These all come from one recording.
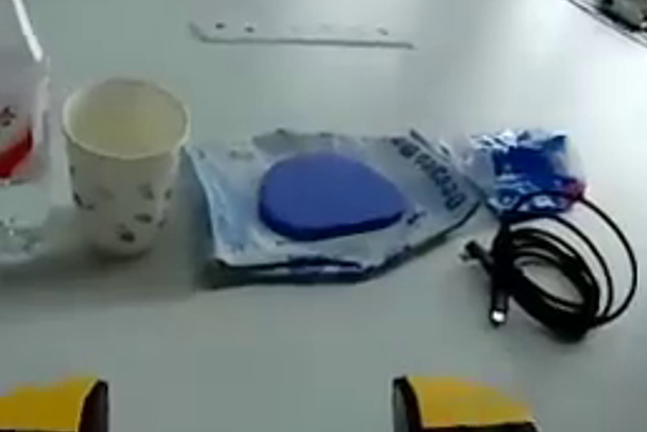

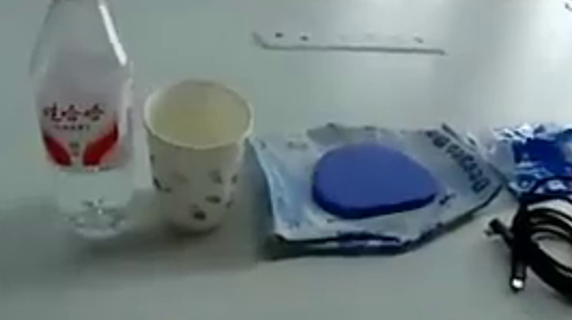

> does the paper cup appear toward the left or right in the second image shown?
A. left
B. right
A.
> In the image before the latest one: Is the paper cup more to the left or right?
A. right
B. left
B.
